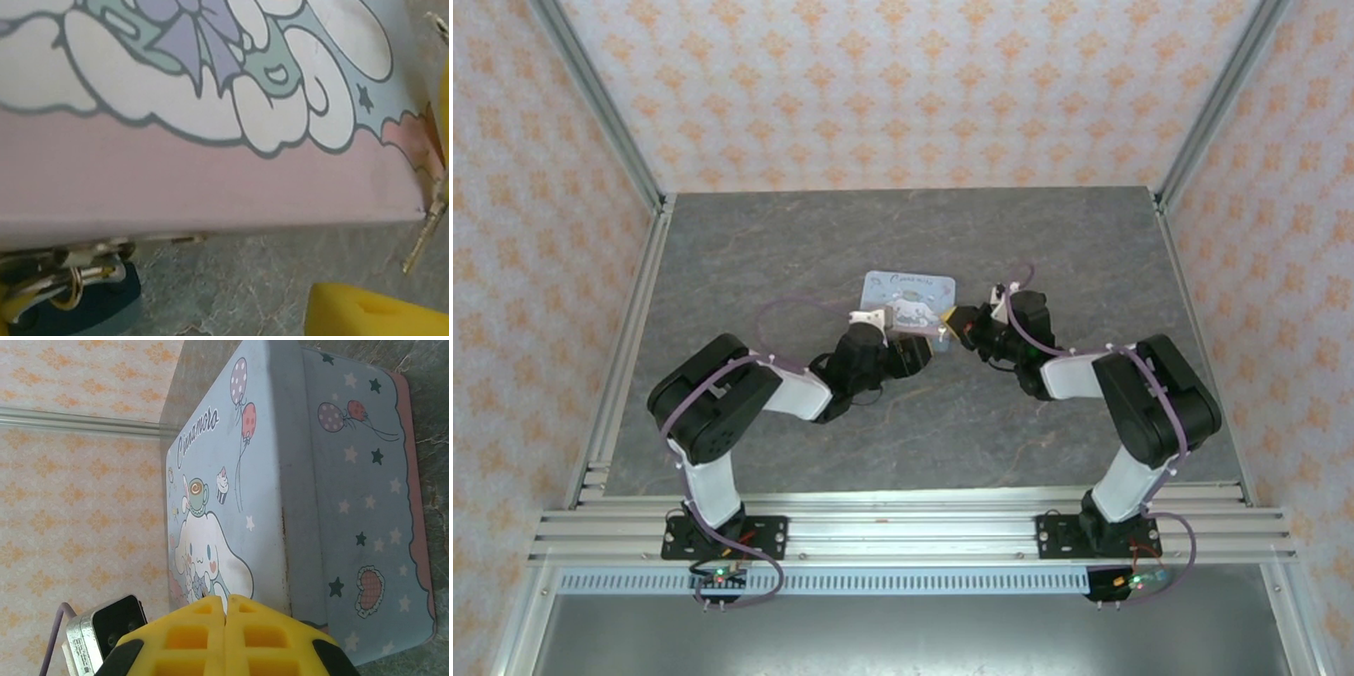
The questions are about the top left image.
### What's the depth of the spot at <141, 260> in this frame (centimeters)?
I'd estimate 14.2 cm.

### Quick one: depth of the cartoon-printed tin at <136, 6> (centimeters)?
Somewhere near 5.6 cm.

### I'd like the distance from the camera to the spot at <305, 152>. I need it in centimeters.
Looks like 7.8 cm.

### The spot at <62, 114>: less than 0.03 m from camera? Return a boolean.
false

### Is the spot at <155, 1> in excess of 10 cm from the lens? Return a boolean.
false

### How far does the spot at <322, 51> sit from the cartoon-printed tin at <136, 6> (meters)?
Close to 0.042 m.

